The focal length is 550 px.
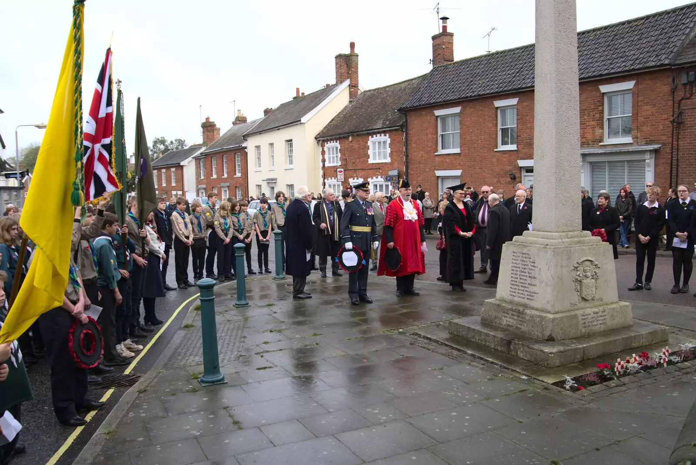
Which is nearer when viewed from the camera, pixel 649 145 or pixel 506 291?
pixel 506 291

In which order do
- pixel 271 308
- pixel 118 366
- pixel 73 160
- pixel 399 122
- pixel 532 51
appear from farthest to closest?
pixel 399 122, pixel 532 51, pixel 271 308, pixel 118 366, pixel 73 160

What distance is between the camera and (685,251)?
995 centimetres

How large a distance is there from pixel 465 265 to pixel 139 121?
21.5 feet

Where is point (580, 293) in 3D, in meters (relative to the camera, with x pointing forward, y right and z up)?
(6.42, 2.71, -0.71)

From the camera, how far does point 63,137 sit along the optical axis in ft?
10.9

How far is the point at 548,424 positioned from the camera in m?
4.50

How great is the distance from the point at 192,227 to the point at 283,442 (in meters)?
9.52

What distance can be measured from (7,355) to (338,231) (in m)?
10.2

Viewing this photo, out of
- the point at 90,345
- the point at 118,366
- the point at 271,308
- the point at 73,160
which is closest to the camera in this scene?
the point at 73,160

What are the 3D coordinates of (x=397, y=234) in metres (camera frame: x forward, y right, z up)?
(10.09, 0.91, -0.04)

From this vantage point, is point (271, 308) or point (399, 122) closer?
point (271, 308)

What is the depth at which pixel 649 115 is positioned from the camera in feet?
58.9

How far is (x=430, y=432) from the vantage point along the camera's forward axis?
174 inches

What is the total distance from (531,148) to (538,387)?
17.9 metres

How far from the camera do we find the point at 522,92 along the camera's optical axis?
71.7 ft

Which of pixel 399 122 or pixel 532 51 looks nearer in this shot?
pixel 532 51

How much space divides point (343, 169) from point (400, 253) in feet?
76.5

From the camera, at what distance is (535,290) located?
254 inches

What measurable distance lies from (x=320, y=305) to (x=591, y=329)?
15.1 ft

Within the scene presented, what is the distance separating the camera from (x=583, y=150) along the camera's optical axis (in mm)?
19688

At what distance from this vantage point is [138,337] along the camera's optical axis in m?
8.30

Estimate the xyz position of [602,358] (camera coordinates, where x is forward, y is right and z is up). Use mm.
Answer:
(6078, 2813, -1391)
